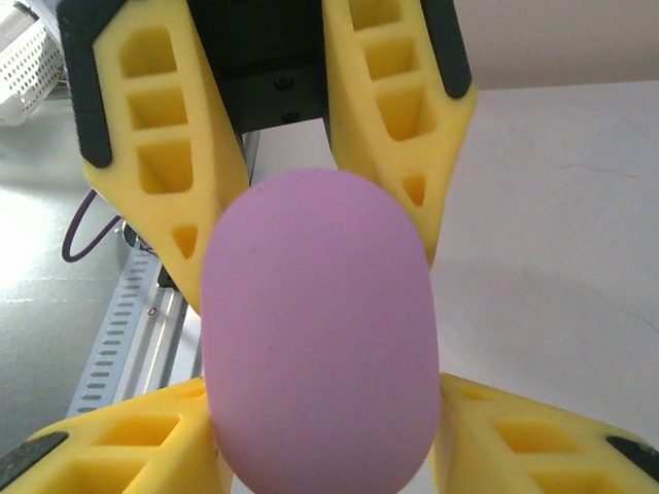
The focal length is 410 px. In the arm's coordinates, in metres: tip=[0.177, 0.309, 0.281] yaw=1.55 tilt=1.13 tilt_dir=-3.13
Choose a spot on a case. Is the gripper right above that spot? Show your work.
Case: pixel (320, 341)
Going straight down, the gripper lands at: (333, 391)
Gap right in the image: about -0.001 m
Gap up in the image: about -0.003 m
Image right, in the arm's axes = (cos(yaw), sin(yaw)) = (cos(1.55), sin(1.55)) = (0.021, 1.000)
Image up, in the arm's axes = (-sin(yaw), cos(yaw)) = (-1.000, 0.021)
Move = gap right * image right + gap up * image up = -0.001 * (0.021, 1.000) + (-0.003) * (-1.000, 0.021) = (0.003, -0.001) m
Goal = tip + move = (0.177, 0.309) + (0.003, -0.001) = (0.180, 0.308) m
Length of the move = sqrt(0.003^2 + (-0.001)^2) = 0.003 m
Lined up (within 0.02 m)? 0.003 < 0.02, so yes
